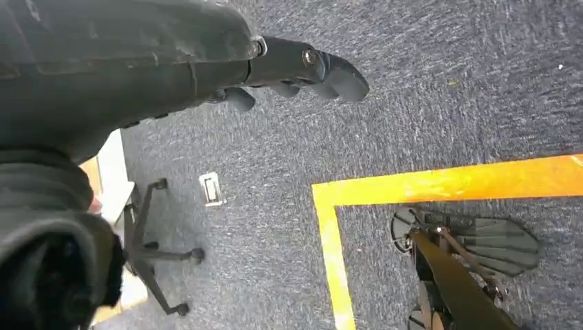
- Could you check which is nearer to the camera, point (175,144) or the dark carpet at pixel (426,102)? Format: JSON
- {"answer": "dark carpet at pixel (426,102)"}
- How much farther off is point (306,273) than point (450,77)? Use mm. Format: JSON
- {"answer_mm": 284}
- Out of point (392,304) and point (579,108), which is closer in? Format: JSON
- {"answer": "point (579,108)"}
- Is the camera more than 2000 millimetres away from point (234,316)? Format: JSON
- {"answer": false}
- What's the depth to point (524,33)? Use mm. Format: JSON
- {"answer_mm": 465}
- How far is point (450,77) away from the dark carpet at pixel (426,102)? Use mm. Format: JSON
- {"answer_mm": 58}
